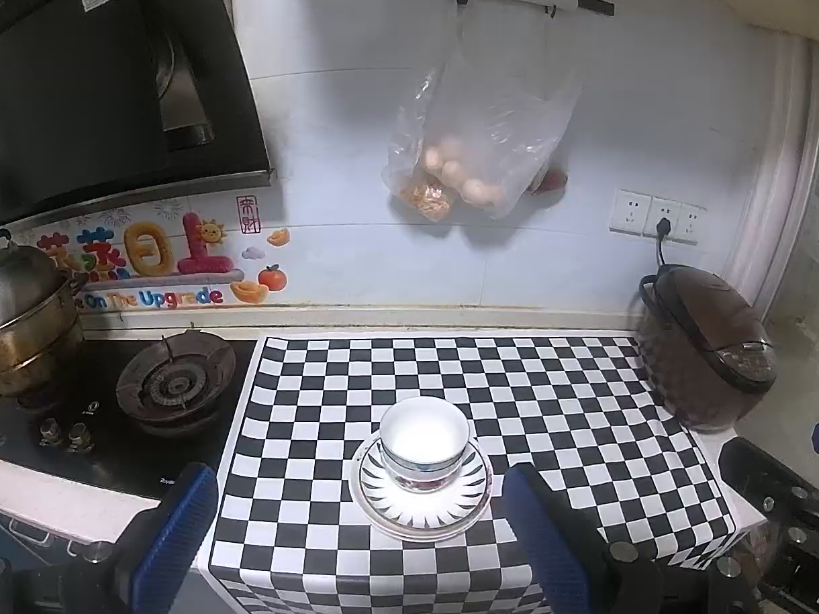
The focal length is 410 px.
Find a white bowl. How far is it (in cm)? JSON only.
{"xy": [423, 431], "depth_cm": 51.0}
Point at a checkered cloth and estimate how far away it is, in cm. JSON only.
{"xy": [297, 552], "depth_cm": 50.1}
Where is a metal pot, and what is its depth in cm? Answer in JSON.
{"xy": [13, 316], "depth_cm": 56.8}
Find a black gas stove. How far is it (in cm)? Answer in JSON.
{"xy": [77, 431], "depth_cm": 61.3}
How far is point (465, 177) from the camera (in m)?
0.60
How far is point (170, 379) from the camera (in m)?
0.75
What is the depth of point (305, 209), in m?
0.74
